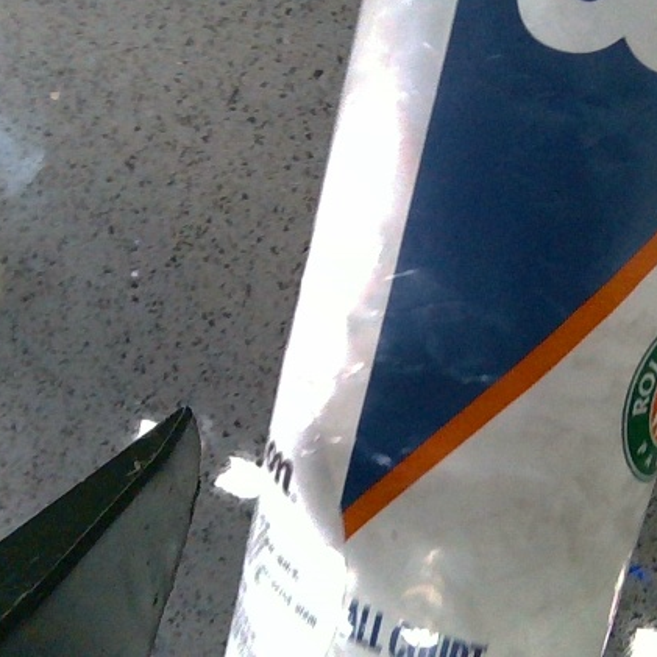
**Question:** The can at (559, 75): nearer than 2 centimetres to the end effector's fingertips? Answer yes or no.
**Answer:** no

